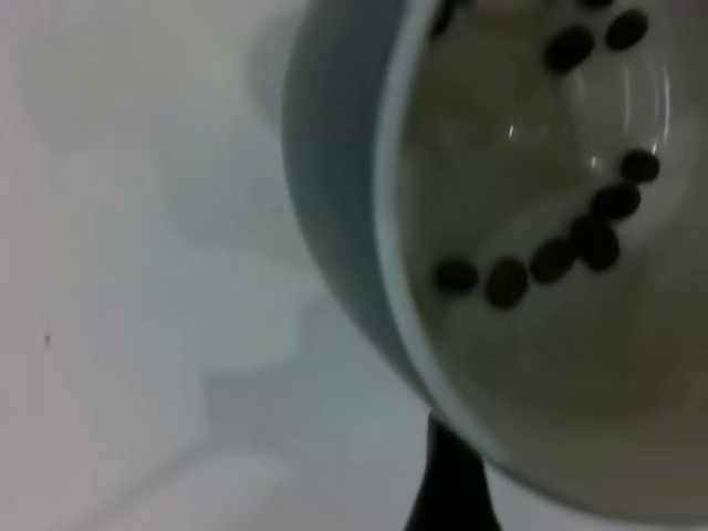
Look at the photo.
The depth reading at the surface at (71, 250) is 155 millimetres.
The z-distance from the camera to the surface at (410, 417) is 177 millimetres.
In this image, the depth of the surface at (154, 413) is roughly 168 millimetres.
